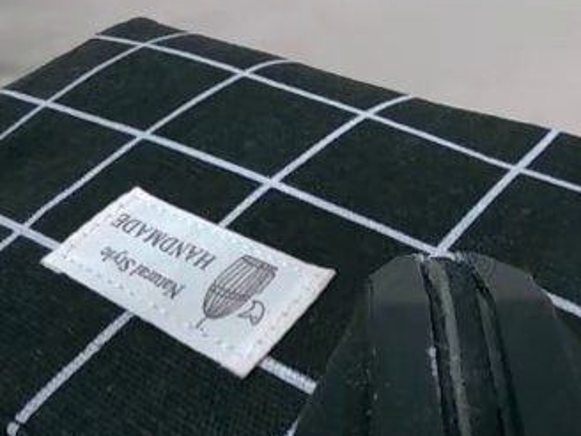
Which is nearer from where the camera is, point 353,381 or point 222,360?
point 353,381

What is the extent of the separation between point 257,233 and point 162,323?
27mm

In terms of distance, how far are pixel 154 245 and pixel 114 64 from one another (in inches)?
3.49

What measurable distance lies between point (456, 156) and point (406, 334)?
92 millimetres

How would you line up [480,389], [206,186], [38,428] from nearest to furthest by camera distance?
[480,389] < [38,428] < [206,186]

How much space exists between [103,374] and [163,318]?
14 millimetres

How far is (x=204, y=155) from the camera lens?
0.168 meters

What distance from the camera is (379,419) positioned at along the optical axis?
0.204 feet

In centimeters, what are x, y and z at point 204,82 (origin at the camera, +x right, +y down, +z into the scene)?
(-2.3, -3.8, 19.8)

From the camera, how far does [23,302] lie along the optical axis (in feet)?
0.459

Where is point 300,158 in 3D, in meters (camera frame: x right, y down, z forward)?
(0.002, -0.014, 0.162)

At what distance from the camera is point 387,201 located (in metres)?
0.146

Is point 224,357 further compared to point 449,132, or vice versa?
point 449,132

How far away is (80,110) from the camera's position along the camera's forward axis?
0.654 feet

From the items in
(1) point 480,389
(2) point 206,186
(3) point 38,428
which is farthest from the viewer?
(2) point 206,186

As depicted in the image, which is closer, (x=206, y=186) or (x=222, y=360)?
(x=222, y=360)

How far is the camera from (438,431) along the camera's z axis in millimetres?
61

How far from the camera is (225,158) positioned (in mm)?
165

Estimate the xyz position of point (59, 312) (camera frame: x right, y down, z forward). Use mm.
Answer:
(-43, 18, 136)

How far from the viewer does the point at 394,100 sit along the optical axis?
0.178 m

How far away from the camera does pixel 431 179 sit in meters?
0.150

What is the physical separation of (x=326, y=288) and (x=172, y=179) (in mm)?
51
